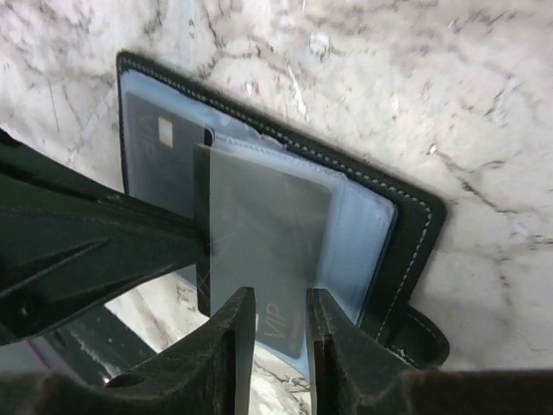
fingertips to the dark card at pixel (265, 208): 3 centimetres
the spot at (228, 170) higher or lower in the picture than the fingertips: Higher
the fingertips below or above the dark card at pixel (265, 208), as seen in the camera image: Below
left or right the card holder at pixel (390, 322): Right
